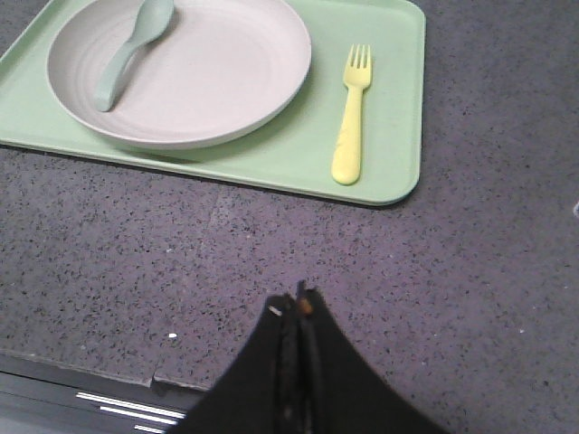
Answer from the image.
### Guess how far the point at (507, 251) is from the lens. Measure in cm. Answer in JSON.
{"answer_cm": 31.2}

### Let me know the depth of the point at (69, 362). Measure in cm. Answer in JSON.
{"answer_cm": 26.5}

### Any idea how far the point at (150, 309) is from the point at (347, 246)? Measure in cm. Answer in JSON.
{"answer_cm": 13.8}

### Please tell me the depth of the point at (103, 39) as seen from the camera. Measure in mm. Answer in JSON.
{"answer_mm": 421}

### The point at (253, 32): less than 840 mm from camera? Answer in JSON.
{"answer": true}

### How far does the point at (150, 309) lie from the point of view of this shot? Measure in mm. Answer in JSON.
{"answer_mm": 284}

